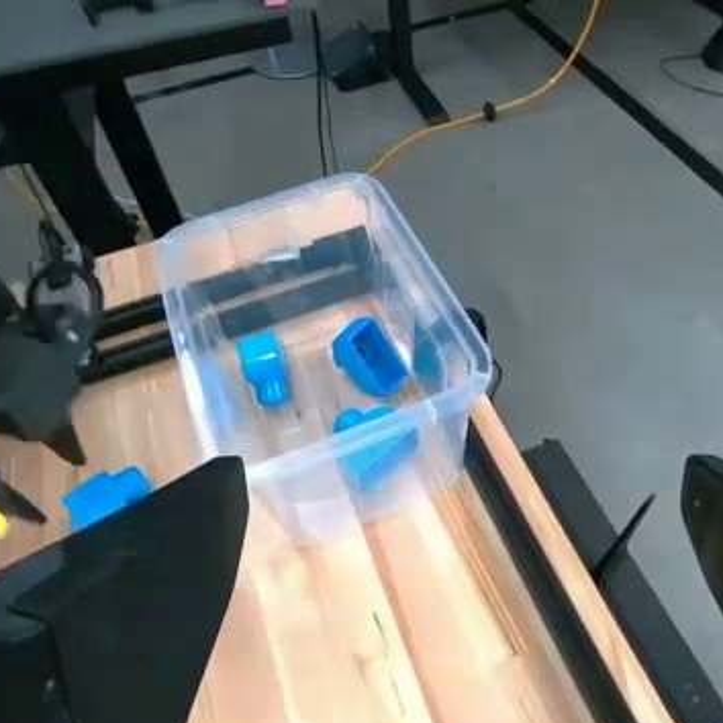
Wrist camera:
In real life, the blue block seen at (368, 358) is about 2.7 inches long.
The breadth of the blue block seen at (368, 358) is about 1.8 inches.
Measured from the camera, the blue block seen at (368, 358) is 22.7 inches away.
